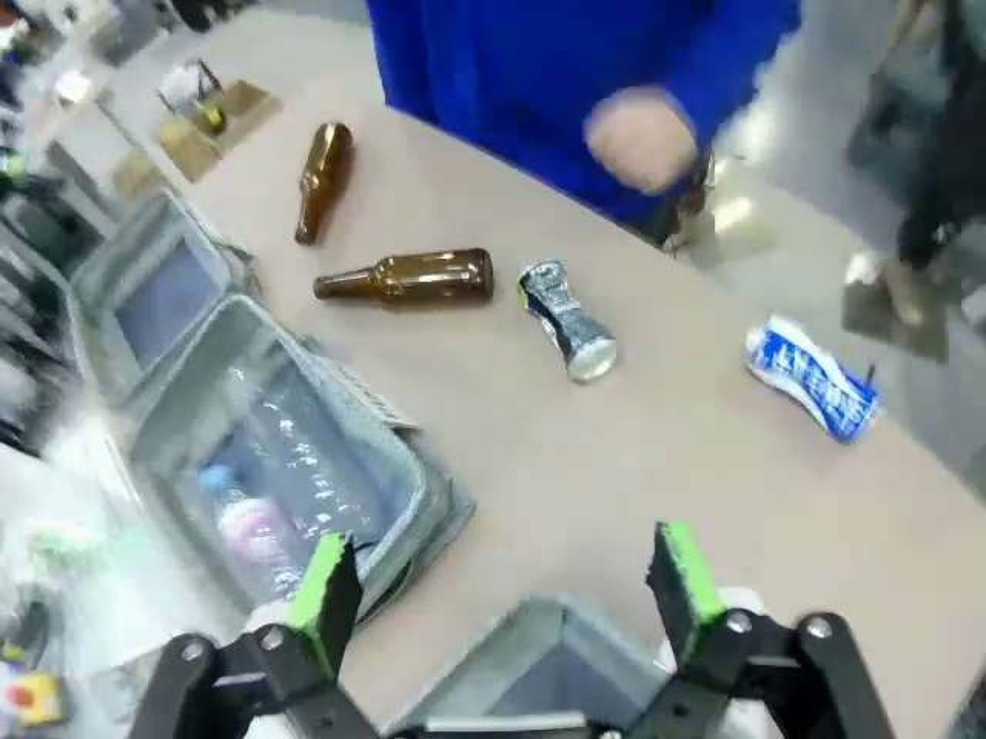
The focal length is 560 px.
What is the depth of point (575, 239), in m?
0.58
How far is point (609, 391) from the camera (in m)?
0.50
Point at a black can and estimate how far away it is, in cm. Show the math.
Pixel: (569, 319)
Edge pixels: (535, 265), (603, 375)
Size in pixels = sqrt((603 - 535)^2 + (375 - 265)^2) = 129 px
Physical size: about 12.0 cm
Distance from the camera = focal length * physical size / size in pixels = 560 * 12.0 / 129 = 52.1 cm
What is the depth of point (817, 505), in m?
0.42
